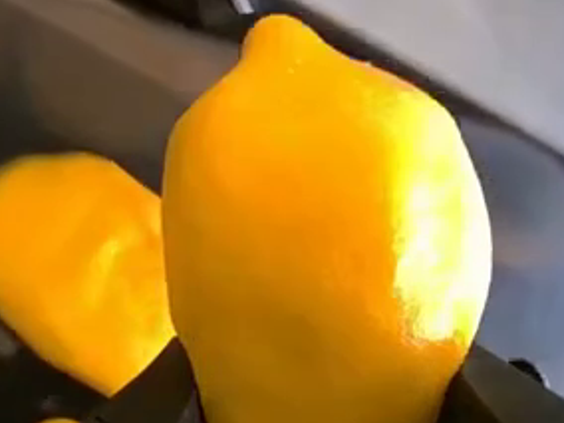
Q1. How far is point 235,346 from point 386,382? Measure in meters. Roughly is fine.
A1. 0.02 m

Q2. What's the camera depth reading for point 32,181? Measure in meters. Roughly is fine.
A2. 0.15 m

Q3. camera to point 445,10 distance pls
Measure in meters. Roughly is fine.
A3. 0.26 m

